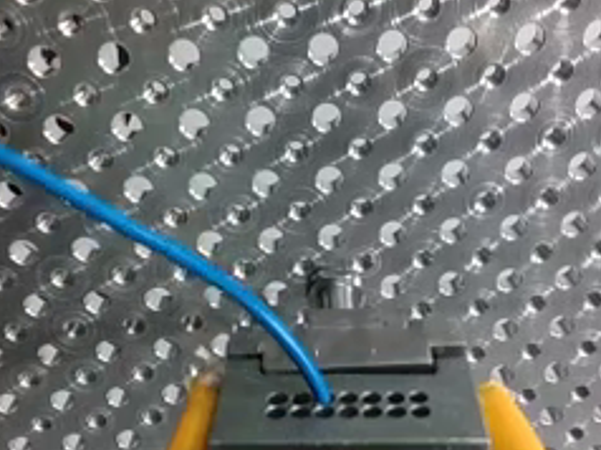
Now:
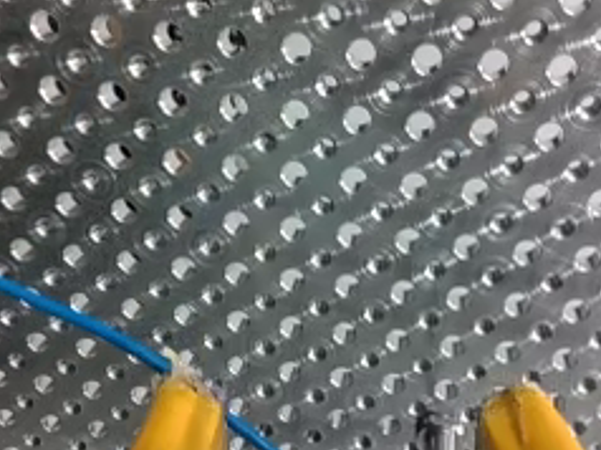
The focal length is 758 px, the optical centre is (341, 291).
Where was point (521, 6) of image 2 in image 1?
out of view
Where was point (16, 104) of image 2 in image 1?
out of view
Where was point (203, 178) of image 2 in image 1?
out of view
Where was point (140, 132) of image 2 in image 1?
out of view
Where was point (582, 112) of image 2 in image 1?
out of view
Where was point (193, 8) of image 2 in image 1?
out of view
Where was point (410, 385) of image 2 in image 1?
[290, 237]
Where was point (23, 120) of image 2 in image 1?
out of view
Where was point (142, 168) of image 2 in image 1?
out of view
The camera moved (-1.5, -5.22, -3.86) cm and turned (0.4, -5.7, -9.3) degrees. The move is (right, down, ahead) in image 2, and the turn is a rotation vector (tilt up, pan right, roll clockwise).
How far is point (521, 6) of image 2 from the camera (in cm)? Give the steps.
In image 1: out of view, so can't triangulate
Depth by eye: about 22.1 cm
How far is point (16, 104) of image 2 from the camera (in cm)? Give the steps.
In image 1: out of view, so can't triangulate
Depth by eye: about 25.4 cm
